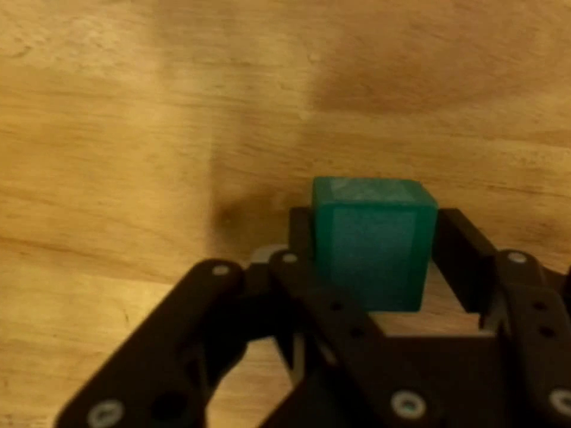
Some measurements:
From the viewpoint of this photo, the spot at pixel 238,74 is 14.2 centimetres away.
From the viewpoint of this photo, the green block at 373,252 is 12.6 centimetres away.
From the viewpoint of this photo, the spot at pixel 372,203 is 12.2 centimetres away.
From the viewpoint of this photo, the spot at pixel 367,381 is 7.0 centimetres away.
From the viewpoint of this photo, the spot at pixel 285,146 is 15.0 centimetres away.
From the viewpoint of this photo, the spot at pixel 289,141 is 14.9 centimetres away.
